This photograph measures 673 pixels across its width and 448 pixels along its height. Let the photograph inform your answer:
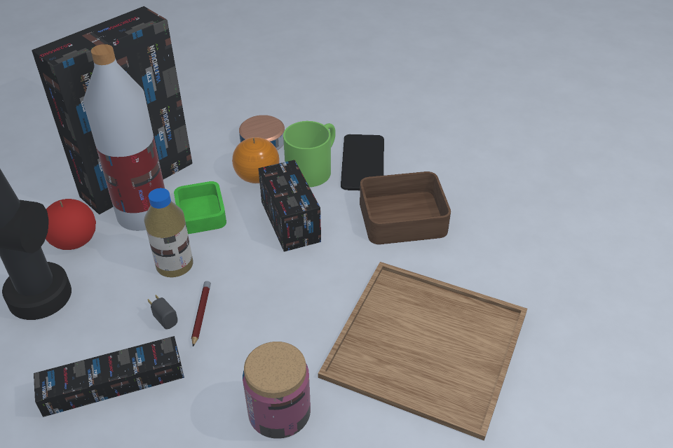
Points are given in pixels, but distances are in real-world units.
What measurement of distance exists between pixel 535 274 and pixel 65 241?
0.730m

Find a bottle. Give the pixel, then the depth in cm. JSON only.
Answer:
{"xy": [123, 138], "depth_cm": 106.4}

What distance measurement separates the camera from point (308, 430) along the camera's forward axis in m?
0.925

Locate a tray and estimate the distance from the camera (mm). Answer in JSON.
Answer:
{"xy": [427, 348], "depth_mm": 1014}

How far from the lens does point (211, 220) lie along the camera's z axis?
3.869 ft

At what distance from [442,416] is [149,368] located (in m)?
0.387

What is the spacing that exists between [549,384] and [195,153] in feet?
2.454

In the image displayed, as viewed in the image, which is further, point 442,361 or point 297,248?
point 297,248

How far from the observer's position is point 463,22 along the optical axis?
170.6 centimetres

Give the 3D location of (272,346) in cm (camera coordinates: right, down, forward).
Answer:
(-7.9, 15.1, 89.1)

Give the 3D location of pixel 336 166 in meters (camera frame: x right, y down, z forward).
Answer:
(0.001, -0.105, 1.315)

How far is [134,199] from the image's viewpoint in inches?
45.08

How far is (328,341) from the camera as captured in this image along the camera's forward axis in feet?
3.371

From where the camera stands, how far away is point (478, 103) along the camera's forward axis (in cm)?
146.2

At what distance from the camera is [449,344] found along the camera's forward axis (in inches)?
40.13

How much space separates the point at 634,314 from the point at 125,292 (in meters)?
0.761

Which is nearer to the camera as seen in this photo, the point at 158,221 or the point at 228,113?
the point at 158,221

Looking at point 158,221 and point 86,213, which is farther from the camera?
point 86,213

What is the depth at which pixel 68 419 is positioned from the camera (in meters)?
0.936
